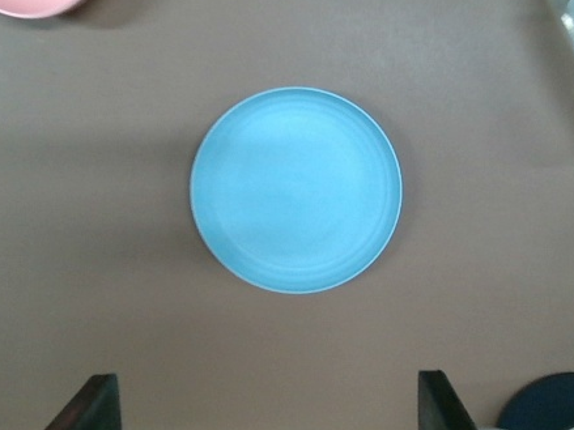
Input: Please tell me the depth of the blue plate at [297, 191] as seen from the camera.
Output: 49.4 centimeters
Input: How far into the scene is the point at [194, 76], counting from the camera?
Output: 47.6 centimeters
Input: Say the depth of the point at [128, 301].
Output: 53.6 centimeters
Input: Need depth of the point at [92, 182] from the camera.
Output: 50.7 centimeters
